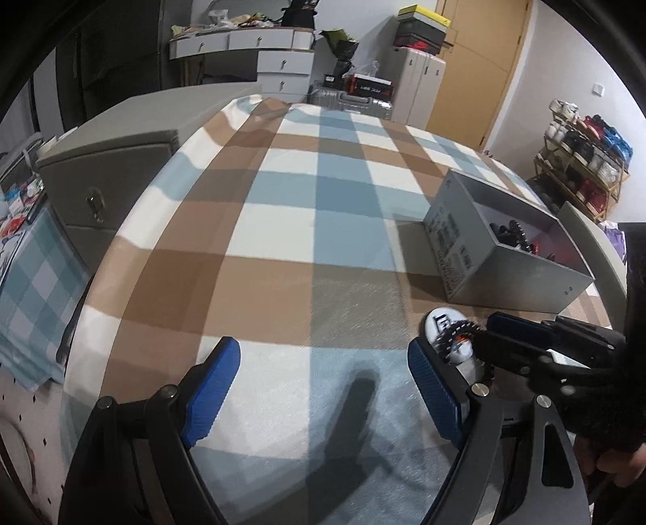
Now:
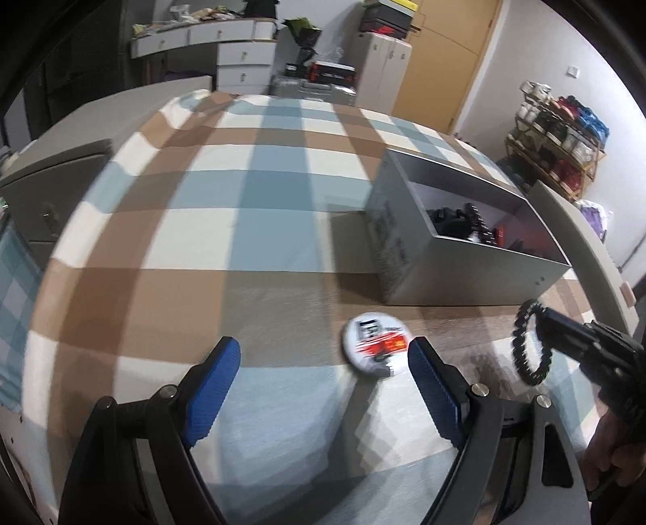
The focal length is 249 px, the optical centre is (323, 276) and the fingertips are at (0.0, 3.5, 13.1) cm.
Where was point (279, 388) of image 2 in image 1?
[364, 368]
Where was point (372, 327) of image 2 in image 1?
[445, 321]
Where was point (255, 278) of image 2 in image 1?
[339, 272]
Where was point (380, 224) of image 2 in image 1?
[443, 233]
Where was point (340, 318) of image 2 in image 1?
[415, 310]
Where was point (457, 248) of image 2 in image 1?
[512, 256]
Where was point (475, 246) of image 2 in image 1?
[525, 256]
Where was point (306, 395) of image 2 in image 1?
[382, 375]
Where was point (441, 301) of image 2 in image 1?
[492, 303]
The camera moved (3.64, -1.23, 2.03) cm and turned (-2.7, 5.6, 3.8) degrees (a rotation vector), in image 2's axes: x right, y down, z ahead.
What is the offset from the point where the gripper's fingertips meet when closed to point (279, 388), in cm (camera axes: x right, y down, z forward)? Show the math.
In image 1: (364, 368)
Lens distortion: too large to triangulate
Depth by eye ≈ 11.6 cm
Right of the camera ≈ -2.3 cm
Down from the camera ≈ 5.7 cm
Offset = (right, down, depth) − fingertips = (-2.3, 5.7, 11.6) − (0.0, 3.5, 13.1) = (-2.3, 2.2, -1.5) cm
Is that point where the fingertips would close? maybe
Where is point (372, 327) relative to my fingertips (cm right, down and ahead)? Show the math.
In image 1: (445, 321)
Lens distortion: too large to triangulate
Depth by eye ≈ 14.0 cm
Right of the camera = (x − centre x) × depth ÷ focal length = (372 − 323) × 14.0 ÷ 249 = 2.8 cm
Down from the camera = (y − centre y) × depth ÷ focal length = (327 − 276) × 14.0 ÷ 249 = 2.9 cm
Offset = (right, down, depth) − fingertips = (2.8, 2.9, 14.0) − (0.0, 3.5, 13.1) = (2.8, -0.6, 0.9) cm
Is that point where the fingertips would close? maybe
